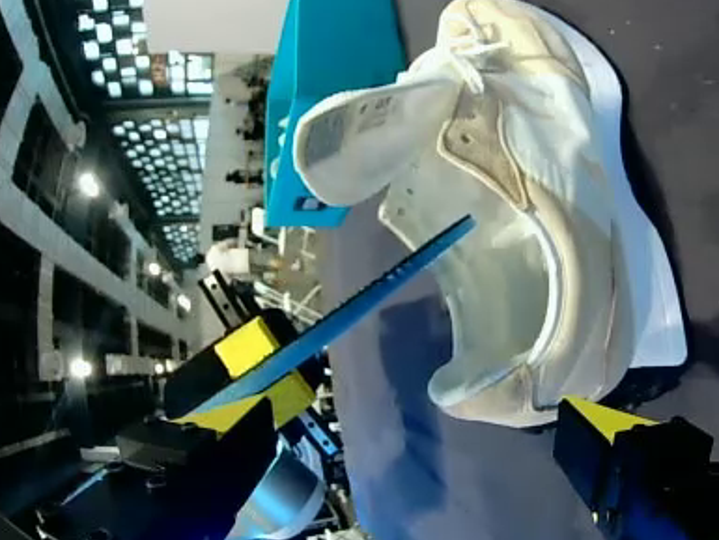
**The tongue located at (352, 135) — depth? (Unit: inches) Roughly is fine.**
6 inches

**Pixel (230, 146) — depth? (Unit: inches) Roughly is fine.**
280 inches

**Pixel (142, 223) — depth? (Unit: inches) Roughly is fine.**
289 inches

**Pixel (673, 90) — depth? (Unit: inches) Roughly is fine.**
5 inches

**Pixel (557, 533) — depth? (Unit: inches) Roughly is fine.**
9 inches

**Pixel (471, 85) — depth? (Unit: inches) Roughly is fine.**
6 inches

